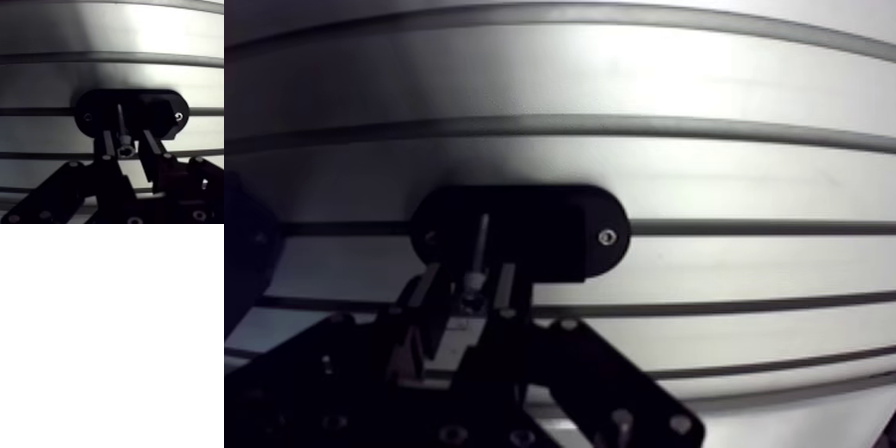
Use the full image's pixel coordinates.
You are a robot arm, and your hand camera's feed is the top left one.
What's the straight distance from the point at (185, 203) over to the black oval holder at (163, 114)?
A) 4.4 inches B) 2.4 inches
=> A
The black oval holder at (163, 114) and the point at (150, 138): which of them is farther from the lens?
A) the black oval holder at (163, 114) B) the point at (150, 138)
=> A
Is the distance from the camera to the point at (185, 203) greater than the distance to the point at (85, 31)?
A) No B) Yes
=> A
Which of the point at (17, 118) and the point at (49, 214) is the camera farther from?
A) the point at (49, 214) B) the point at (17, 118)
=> B
